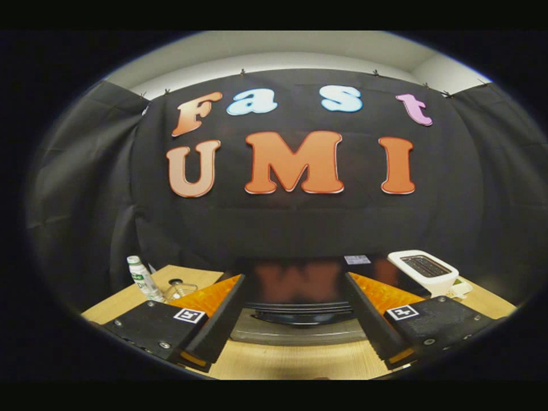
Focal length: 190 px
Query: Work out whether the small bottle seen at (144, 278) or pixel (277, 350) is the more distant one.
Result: the small bottle seen at (144, 278)
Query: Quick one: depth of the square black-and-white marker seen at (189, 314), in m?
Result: 0.075 meters
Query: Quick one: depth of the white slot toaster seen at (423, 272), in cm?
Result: 32.1 centimeters
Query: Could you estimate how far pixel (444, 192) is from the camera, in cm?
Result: 57.6 centimeters
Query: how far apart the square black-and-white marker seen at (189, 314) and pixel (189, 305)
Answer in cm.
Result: 1.9 centimeters
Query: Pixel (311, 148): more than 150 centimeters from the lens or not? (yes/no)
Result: no
